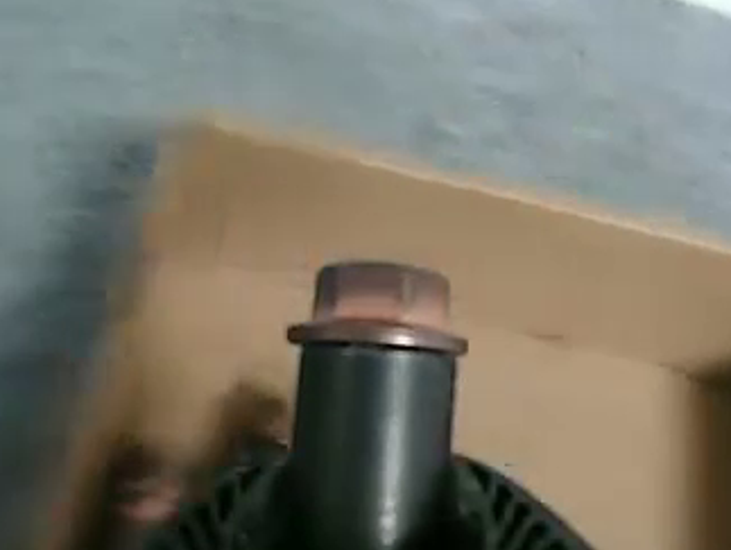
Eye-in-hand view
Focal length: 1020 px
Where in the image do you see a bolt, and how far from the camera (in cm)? x=381, y=302, 12.2 cm
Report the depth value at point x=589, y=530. roughly 23.0 cm
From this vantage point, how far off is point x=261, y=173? roughly 20.9 cm
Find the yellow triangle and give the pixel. yellow triangle not found
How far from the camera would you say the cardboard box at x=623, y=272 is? roughly 22.5 cm
